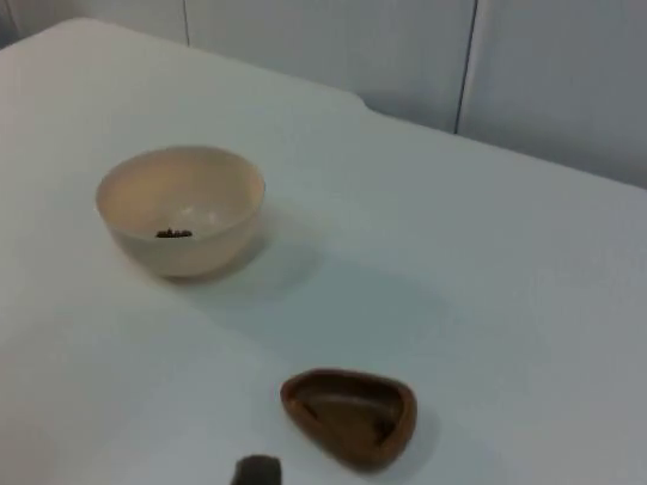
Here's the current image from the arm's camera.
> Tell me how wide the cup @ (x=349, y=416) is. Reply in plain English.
In reality, the cup @ (x=349, y=416) is 9.1 cm wide.
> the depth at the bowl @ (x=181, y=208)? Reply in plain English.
The camera depth at the bowl @ (x=181, y=208) is 68.4 cm.
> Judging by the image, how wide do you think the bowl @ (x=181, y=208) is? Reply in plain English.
The bowl @ (x=181, y=208) is approximately 13.6 cm in width.
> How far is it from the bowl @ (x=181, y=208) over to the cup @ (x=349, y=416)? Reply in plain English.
The bowl @ (x=181, y=208) and the cup @ (x=349, y=416) are 27.9 cm apart.
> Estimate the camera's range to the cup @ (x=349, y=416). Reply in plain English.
The cup @ (x=349, y=416) has a depth from the camera of 51.1 cm.
